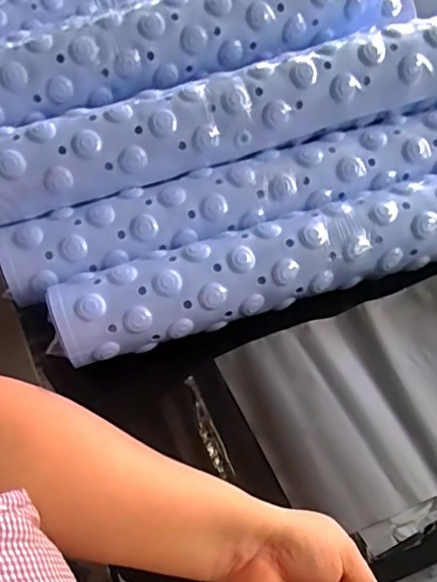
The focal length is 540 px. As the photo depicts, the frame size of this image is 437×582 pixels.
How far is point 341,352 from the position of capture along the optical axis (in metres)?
0.542

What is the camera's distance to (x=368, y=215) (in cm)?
59.0

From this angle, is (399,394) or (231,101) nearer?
(399,394)

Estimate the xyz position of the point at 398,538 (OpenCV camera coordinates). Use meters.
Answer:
(0.151, 0.207, 0.421)

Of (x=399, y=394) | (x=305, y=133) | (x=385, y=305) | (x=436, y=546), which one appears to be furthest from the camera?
(x=305, y=133)

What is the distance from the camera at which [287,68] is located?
24.82 inches

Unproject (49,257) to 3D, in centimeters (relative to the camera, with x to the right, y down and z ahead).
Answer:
(-17.2, -2.7, 57.4)

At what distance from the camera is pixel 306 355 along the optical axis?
53.0cm

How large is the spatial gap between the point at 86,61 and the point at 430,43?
0.359m

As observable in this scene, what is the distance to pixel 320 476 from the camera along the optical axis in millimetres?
457

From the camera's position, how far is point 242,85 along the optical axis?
0.619 m

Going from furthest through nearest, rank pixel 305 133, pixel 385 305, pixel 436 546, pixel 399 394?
1. pixel 305 133
2. pixel 385 305
3. pixel 399 394
4. pixel 436 546

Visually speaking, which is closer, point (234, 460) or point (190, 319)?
point (234, 460)

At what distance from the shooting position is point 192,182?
2.065 feet

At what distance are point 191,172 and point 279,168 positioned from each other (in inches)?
3.69

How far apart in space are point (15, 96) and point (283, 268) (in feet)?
1.095

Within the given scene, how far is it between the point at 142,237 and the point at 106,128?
0.108 meters

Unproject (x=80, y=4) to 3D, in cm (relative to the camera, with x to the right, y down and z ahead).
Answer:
(-18.9, -36.9, 85.6)

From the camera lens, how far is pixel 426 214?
0.590 metres

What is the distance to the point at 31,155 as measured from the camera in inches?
22.67

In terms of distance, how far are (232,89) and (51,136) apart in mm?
188

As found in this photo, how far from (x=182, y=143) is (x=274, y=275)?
168 mm
